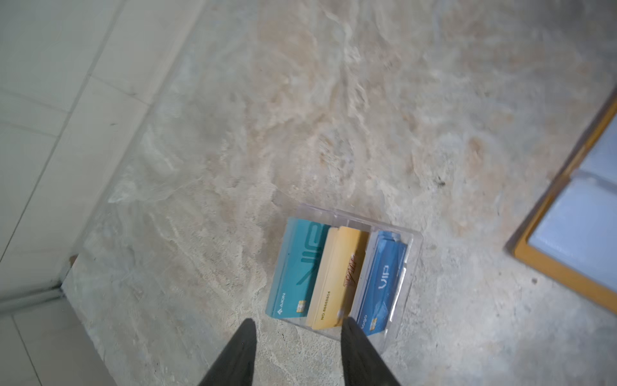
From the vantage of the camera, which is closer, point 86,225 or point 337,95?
point 337,95

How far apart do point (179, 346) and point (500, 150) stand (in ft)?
1.482

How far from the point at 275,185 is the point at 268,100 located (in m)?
0.107

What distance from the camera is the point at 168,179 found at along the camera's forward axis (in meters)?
0.337

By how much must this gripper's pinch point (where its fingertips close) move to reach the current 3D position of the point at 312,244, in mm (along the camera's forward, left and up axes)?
(105, -15, 17)

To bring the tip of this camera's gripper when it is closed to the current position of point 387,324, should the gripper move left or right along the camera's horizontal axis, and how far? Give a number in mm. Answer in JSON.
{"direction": "right", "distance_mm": 93}

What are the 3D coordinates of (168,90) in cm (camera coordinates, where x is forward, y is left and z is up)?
(34.4, 20.6, 17.1)

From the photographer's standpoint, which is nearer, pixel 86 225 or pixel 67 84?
pixel 67 84

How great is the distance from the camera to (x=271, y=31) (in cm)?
28.9

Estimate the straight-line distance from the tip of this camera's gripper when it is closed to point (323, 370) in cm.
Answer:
20.2

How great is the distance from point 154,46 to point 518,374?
0.576 metres

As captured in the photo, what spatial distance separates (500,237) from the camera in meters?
0.201

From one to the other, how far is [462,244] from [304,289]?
16.0 cm

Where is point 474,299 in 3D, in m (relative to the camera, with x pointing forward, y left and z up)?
(0.206, -0.169, -0.085)

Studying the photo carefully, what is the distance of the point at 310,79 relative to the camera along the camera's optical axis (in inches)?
10.56

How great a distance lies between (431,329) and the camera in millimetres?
216

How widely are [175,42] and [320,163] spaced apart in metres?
0.312

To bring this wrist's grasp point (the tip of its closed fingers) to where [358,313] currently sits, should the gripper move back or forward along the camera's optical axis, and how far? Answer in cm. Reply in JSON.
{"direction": "forward", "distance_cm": 9.1}

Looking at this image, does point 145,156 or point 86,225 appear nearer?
point 145,156

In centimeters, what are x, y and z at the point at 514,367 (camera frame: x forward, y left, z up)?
(19.4, -19.7, -13.7)

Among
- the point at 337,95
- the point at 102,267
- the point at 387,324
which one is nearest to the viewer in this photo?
the point at 387,324

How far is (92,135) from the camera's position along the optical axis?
34.3 centimetres

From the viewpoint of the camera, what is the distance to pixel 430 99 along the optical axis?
22.5 centimetres

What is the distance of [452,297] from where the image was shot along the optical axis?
0.694 feet

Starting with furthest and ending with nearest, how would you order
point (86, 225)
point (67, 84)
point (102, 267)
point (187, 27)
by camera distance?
point (86, 225)
point (102, 267)
point (187, 27)
point (67, 84)

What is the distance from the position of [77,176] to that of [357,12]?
482mm

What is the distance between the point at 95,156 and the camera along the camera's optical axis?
363 mm
